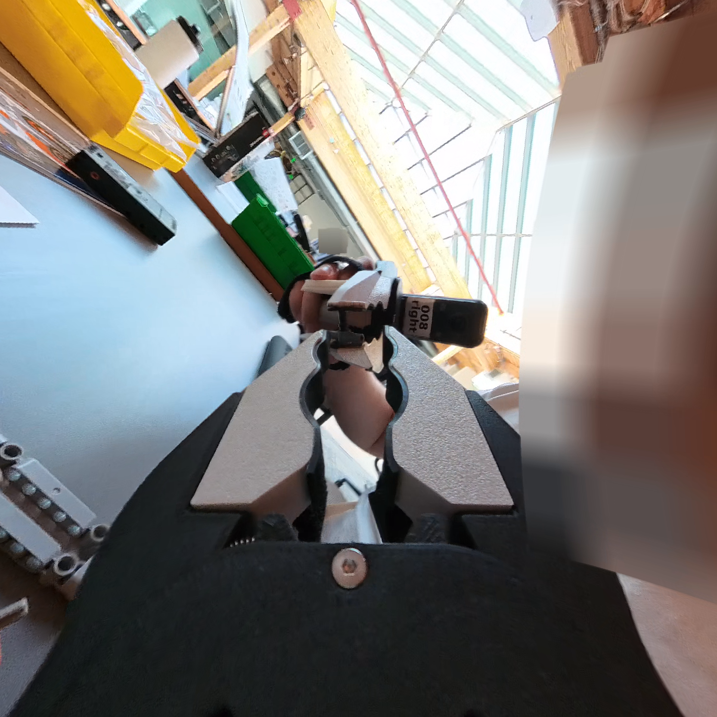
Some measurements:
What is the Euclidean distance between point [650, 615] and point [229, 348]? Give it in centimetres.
42.8 cm

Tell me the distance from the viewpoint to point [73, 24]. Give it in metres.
0.350 m

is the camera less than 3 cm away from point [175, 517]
no

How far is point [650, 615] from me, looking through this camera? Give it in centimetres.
19.2 cm

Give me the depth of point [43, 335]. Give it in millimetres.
173 mm

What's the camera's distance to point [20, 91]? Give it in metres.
0.313 m

